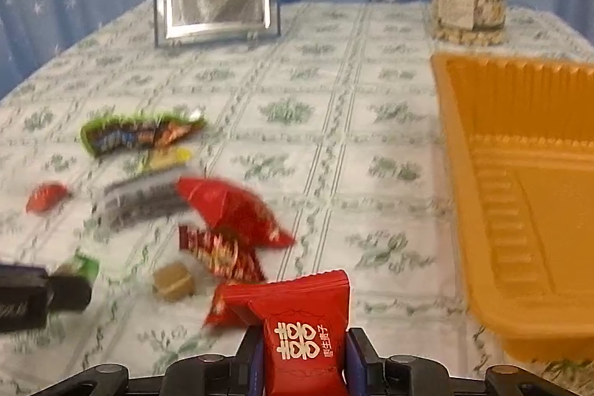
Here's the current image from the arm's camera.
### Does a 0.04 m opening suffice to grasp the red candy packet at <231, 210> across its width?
Yes.

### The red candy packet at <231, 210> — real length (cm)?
8

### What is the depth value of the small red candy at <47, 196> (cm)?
34

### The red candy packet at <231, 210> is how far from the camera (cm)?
26

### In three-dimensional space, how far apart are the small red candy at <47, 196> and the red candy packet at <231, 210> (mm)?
184

